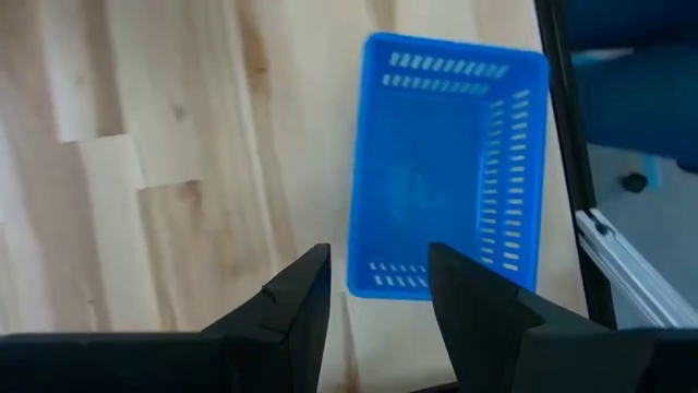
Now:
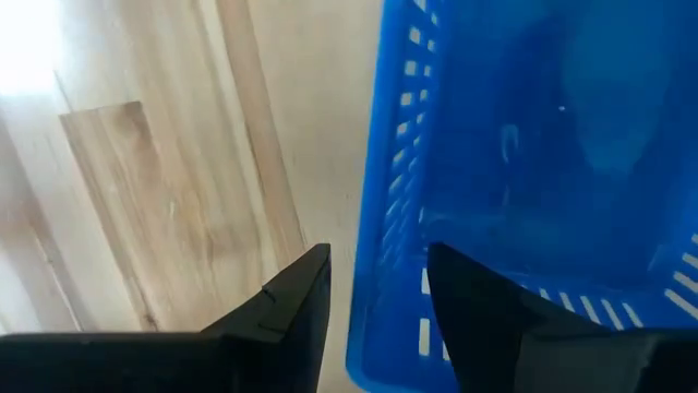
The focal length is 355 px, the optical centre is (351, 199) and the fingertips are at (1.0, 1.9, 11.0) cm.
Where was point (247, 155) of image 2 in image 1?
[265, 210]
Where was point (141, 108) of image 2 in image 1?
[199, 184]
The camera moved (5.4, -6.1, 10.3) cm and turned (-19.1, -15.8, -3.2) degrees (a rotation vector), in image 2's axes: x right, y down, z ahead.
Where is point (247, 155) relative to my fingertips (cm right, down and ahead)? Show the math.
In image 1: (265, 210)
Lens distortion: small
With the camera's turn undone = (265, 210) rotated by (19.1, 15.8, 3.2) degrees = (367, 87)
Shift in x = 367 − 247 = 120 px
Pixels from centre = 367 − 351 = 16 px
Depth = (focal length × move right − pixels from centre × move ahead) ÷ shift = (355 × 5.4 − 16 × 10.3) ÷ 120 = (1917 − 164.8) ÷ 120 = 1752.2 ÷ 120 = 14.6 cm
Right of the camera = (x − centre x) × depth ÷ focal length = (247 − 351) × 14.6 ÷ 355 = -4.3 cm
Down from the camera = (y − centre y) × depth ÷ focal length = (155 − 199) × 14.6 ÷ 355 = -1.8 cm
Offset = (right, down, depth) − fingertips = (-4.3, -1.8, 14.6) − (1.0, 1.9, 11.0) = (-5.3, -3.7, 3.6) cm
Between the fingers? no
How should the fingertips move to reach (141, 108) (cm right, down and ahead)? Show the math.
In image 1: (199, 184)
Lens distortion: small
With the camera's turn undone = (199, 184) rotated by (19.1, 15.8, 3.2) degrees = (303, 58)
Shift in x = 303 − 141 = 162 px
Pixels from centre = 303 − 351 = -48 px
Depth = (focal length × move right − pixels from centre × move ahead) ÷ shift = (355 × 5.4 − (-48) × 10.3) ÷ 162 = (1917 − (-494.4)) ÷ 162 = 2411.4 ÷ 162 = 14.9 cm
Right of the camera = (x − centre x) × depth ÷ focal length = (141 − 351) × 14.9 ÷ 355 = -8.8 cm
Down from the camera = (y − centre y) × depth ÷ focal length = (108 − 199) × 14.9 ÷ 355 = -3.8 cm
Offset = (right, down, depth) − fingertips = (-8.8, -3.8, 14.9) − (1.0, 1.9, 11.0) = (-9.8, -5.7, 3.9) cm
Between the fingers? no
